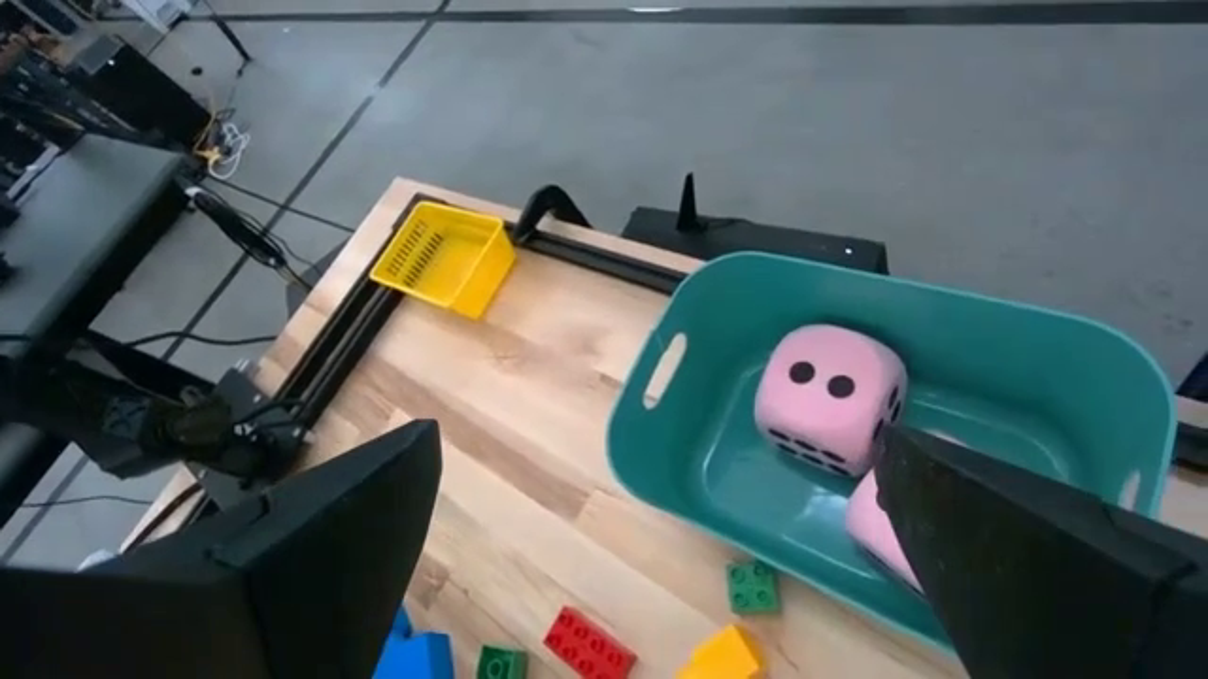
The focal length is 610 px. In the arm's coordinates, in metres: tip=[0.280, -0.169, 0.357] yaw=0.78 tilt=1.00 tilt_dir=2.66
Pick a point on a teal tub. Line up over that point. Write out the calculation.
Teal tub: pixel (1039, 385)
Where the gripper would land: (864, 650)
Gap right in the image ~ 0.136 m
Gap up in the image ~ 0.137 m
Image right, in the arm's axes = (cos(yaw), sin(yaw)) = (cos(0.78), sin(0.78)) = (0.711, 0.703)
Image up, in the arm's axes = (-sin(yaw), cos(yaw)) = (-0.703, 0.711)
Move = gap right * image right + gap up * image up = 0.136 * (0.711, 0.703) + 0.137 * (-0.703, 0.711) = (0.000, 0.193) m
New position = tip + move = (0.280, -0.169) + (0.000, 0.193) = (0.280, 0.024) m
Length of the move = sqrt(0.000**2 + 0.193**2) = 0.193 m
Lined up to begin with (within 0.02 m)? 0.193 >= 0.02, so no
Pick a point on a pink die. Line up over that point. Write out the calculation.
Pink die: pixel (833, 383)
Where the gripper would land: (864, 650)
Gap right in the image ~ 0.020 m, ignoring height (the point only appears left of the landing spot because of the viewpoint)
Gap up in the image ~ 0.149 m
Image right, in the arm's axes = (cos(yaw), sin(yaw)) = (cos(0.78), sin(0.78)) = (0.711, 0.703)
Image up, in the arm's axes = (-sin(yaw), cos(yaw)) = (-0.703, 0.711)
Move = gap right * image right + gap up * image up = 0.020 * (0.711, 0.703) + 0.149 * (-0.703, 0.711) = (-0.091, 0.120) m
New position = tip + move = (0.280, -0.169) + (-0.091, 0.120) = (0.189, -0.049) m
Length of the move = sqrt((-0.091)**2 + 0.120**2) = 0.151 m
Lined up to begin with (within 0.02 m)? 0.151 >= 0.02, so no
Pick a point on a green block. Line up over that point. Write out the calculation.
Green block: pixel (748, 576)
Where the gripper would land: (864, 650)
Gap right in the image ~ -0.067 m
Gap up in the image ~ 0.051 m
Image right, in the arm's axes = (cos(yaw), sin(yaw)) = (cos(0.78), sin(0.78)) = (0.711, 0.703)
Image up, in the arm's axes = (-sin(yaw), cos(yaw)) = (-0.703, 0.711)
Move = gap right * image right + gap up * image up = -0.067 * (0.711, 0.703) + 0.051 * (-0.703, 0.711) = (-0.083, -0.011) m
New position = tip + move = (0.280, -0.169) + (-0.083, -0.011) = (0.197, -0.180) m
Length of the move = sqrt((-0.083)**2 + (-0.011)**2) = 0.084 m
Lined up to begin with (within 0.02 m)? 0.084 >= 0.02, so no
